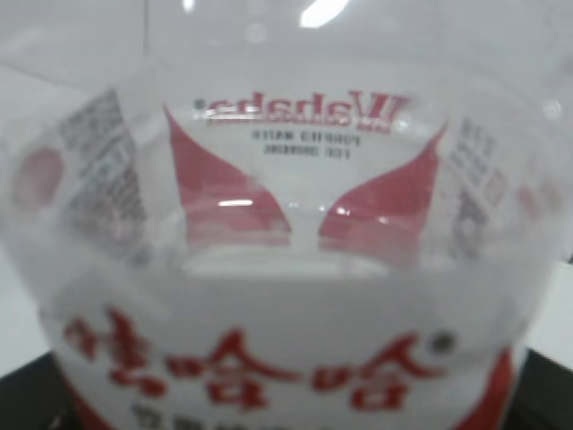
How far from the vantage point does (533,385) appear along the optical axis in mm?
66

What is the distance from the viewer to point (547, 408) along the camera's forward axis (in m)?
0.059

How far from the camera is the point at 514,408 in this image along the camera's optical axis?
0.195ft

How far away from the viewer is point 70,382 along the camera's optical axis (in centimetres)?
6.7

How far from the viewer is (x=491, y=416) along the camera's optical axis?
0.062 m

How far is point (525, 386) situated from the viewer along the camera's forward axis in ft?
0.215

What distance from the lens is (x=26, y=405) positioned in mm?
61

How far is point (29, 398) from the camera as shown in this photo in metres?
0.063

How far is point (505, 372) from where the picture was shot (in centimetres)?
7.2

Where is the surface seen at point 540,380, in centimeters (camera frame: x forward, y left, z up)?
(6.8, -3.9, -2.8)
